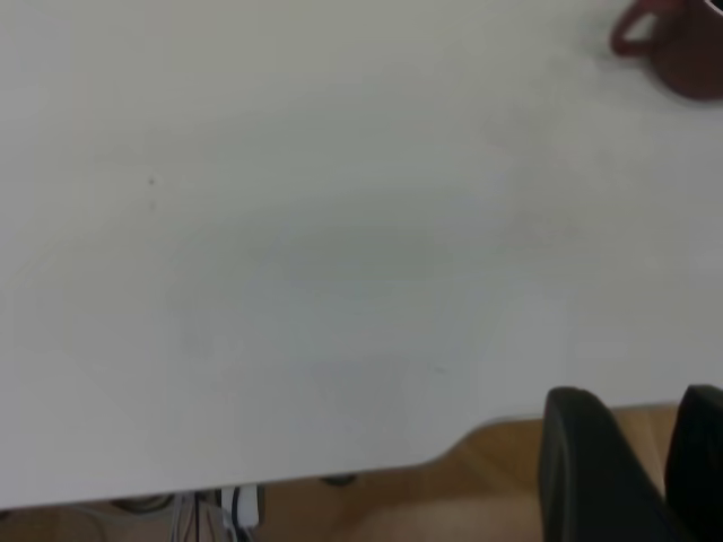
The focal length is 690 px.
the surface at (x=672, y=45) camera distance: 52.5 cm
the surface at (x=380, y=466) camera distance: 46.3 cm
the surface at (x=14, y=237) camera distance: 54.2 cm
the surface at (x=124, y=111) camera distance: 57.7 cm
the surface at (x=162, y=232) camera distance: 53.7 cm
